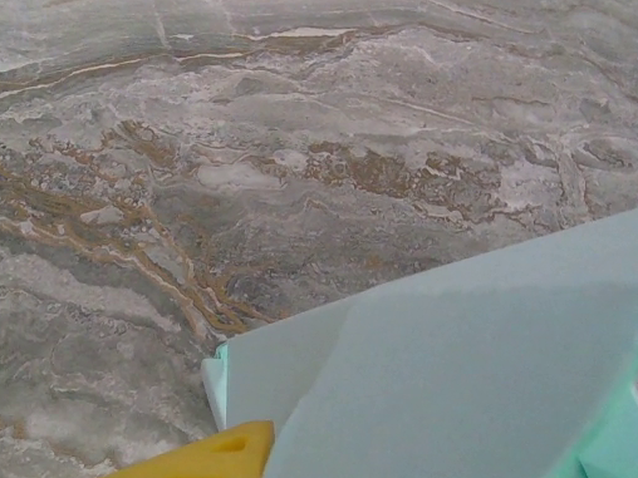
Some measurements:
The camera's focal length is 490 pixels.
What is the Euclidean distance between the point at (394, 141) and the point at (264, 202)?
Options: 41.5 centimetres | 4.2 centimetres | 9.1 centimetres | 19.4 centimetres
9.1 centimetres
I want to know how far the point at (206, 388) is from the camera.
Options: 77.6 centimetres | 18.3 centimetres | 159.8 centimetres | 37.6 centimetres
18.3 centimetres
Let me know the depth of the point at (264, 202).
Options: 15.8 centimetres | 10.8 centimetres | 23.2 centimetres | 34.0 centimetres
23.2 centimetres
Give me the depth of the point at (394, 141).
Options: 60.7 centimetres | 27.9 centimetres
27.9 centimetres
